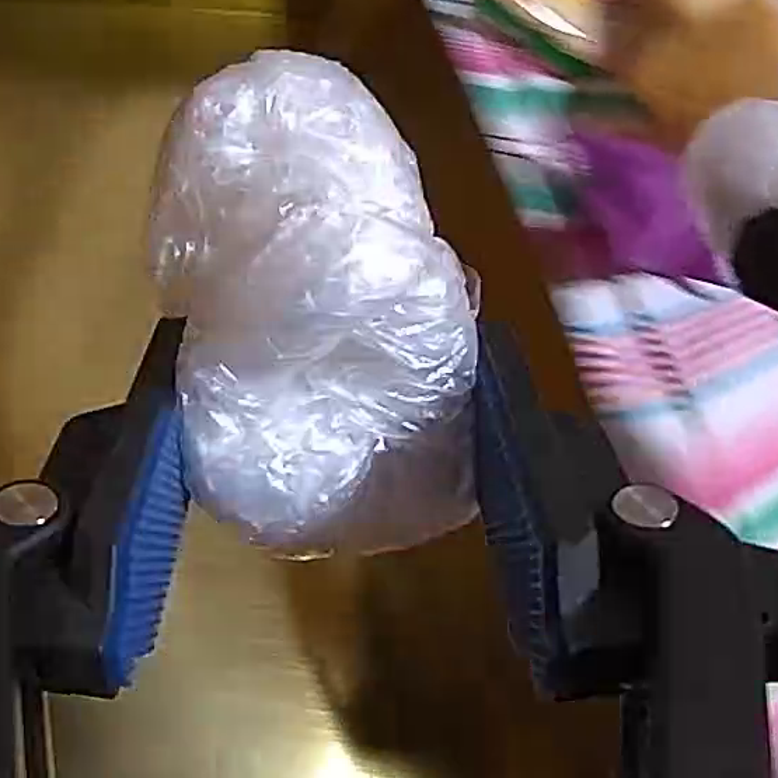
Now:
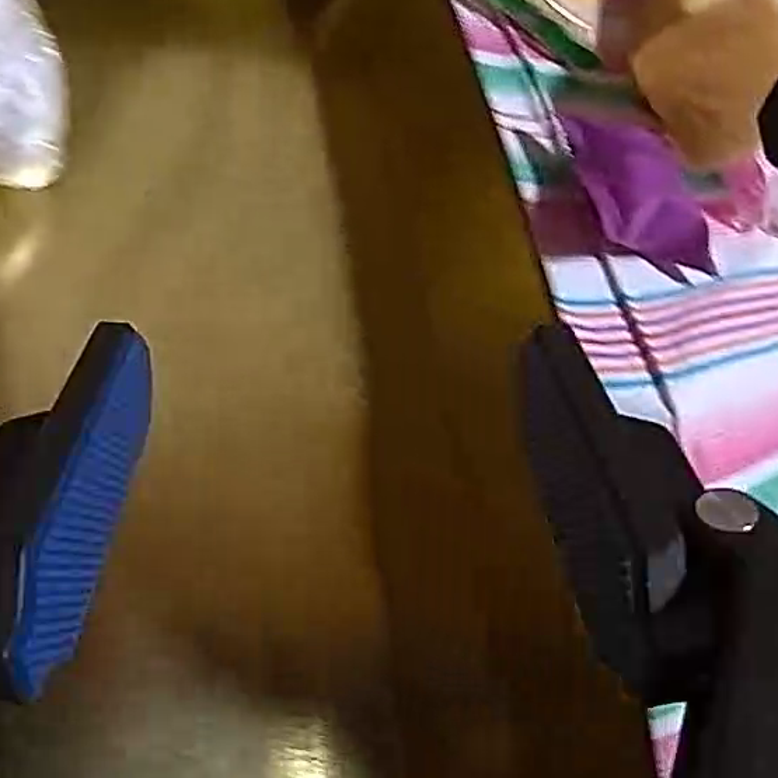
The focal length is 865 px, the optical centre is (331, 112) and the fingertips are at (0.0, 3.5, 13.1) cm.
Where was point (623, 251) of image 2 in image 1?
[633, 271]
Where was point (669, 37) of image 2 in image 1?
[665, 41]
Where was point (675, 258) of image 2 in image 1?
[688, 274]
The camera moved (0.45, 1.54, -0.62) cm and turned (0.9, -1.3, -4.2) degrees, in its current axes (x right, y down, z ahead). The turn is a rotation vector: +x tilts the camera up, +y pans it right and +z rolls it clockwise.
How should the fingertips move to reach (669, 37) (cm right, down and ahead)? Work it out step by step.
Match in image 1: (665, 41)
Lens distortion: large, but it has little effect on this depth
Corrected for the turn = (665, 41) rotated by (-0.9, 1.3, 4.2) degrees = (691, 80)
Disparity in y = 80 - 37 = 43 px
Pixels from centre = 80 - 112 = -32 px
Depth = (focal length * move down - pixels from centre * move ahead) / disparity = (865 * 1.54 - (-32) * (-0.62)) / 43 = (1332.1 - 19.84) / 43 = 1312.26 / 43 = 30.5 cm
Right of the camera ≈ 12.6 cm
Down from the camera ≈ -2.8 cm
From the fingertips = (right, down, depth) - fingertips = (12.6, -2.8, 30.5) - (0.0, 3.5, 13.1) = (12.6, -6.3, 17.4) cm
Is that point where the fingertips would close? no
